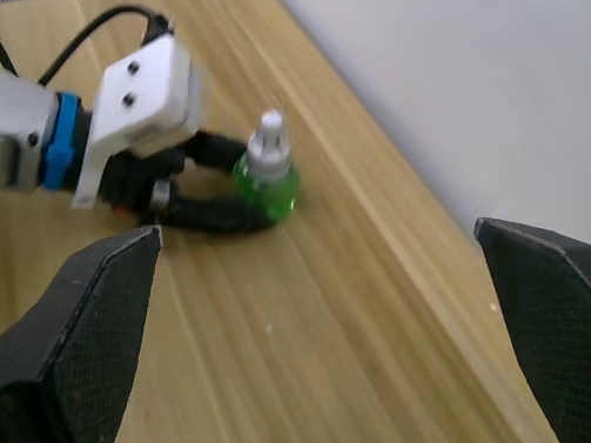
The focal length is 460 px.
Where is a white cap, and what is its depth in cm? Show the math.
Position in the image: (267, 155)
Edges: (268, 112), (268, 181)
Apparent size = 181 - 112 = 69 px
Physical size ≈ 4.5 cm
Distance = focal length * physical size / apparent size = 460 * 4.5 / 69 = 30.0 cm
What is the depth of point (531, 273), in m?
0.083
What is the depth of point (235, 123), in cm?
36.0
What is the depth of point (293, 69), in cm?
40.7
